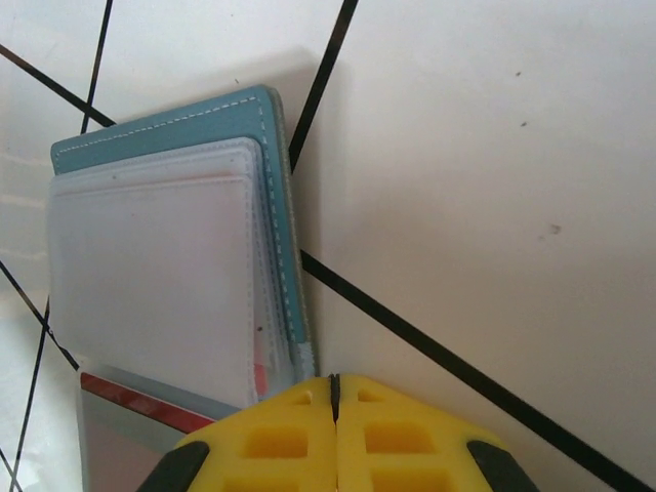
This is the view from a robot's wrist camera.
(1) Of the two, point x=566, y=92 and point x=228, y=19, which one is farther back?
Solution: Point x=228, y=19.
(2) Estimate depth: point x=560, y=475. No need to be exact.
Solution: 7 cm.
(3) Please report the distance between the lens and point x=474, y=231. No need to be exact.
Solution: 8 cm.
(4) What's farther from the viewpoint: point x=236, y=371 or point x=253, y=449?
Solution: Point x=236, y=371.
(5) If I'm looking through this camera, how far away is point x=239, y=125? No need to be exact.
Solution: 9 cm.
